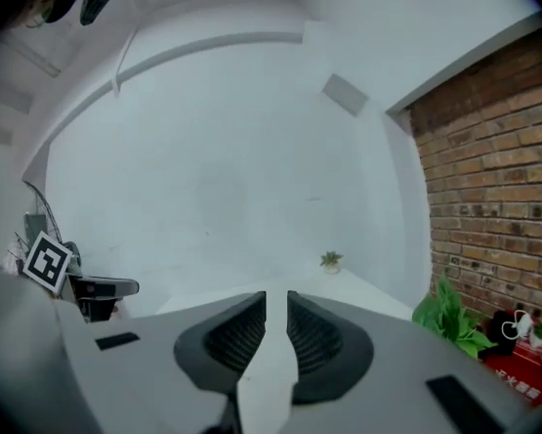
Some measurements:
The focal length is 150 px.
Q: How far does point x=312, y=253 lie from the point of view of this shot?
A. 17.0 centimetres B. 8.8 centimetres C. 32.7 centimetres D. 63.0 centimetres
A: D
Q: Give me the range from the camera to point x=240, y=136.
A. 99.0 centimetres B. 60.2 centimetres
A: B
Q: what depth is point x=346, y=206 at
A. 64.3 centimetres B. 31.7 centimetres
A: A
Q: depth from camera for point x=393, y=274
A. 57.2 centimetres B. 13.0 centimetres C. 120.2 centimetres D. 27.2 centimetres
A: A
